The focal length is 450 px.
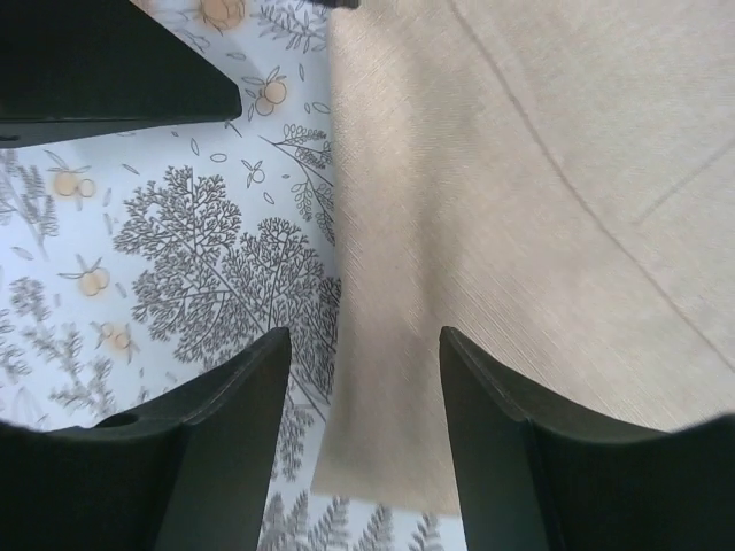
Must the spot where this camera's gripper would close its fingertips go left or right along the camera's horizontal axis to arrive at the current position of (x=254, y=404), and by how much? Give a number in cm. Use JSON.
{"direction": "left", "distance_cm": 2.5}

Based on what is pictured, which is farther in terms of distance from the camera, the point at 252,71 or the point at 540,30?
the point at 252,71

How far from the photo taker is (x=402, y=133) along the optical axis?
166mm

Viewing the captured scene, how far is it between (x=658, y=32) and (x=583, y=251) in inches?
3.25

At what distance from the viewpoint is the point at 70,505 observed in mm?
47

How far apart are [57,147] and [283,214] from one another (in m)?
0.113

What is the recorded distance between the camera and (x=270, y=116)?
194 mm

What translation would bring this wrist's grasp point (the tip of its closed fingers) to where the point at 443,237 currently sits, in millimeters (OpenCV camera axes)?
(30, -35, 20)

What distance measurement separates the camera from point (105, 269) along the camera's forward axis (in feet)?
0.669

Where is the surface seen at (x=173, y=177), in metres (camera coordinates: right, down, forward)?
(-0.086, -0.046, 0.200)

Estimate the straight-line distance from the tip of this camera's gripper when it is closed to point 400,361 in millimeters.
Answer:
28

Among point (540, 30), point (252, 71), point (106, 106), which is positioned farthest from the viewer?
point (252, 71)

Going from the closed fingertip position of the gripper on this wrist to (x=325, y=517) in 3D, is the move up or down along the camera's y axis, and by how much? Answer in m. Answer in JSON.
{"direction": "down", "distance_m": 0.083}

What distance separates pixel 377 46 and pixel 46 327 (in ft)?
0.631

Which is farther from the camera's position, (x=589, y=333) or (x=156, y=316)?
(x=156, y=316)

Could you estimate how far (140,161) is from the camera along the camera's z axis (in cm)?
20.1

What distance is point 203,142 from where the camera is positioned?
19.8 centimetres

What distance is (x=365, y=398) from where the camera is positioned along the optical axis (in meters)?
0.173

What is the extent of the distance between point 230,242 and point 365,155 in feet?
0.238

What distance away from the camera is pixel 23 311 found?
20.9 cm

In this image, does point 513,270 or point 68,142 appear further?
point 68,142

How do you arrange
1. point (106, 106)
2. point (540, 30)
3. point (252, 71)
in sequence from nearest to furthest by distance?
1. point (106, 106)
2. point (540, 30)
3. point (252, 71)

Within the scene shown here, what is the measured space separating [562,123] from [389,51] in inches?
2.84

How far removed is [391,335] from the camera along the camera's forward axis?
0.170 metres

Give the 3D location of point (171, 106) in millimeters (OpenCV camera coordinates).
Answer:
(-66, -59, 151)

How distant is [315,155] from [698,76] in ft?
0.489

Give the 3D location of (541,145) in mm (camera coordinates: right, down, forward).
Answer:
(67, -53, 174)
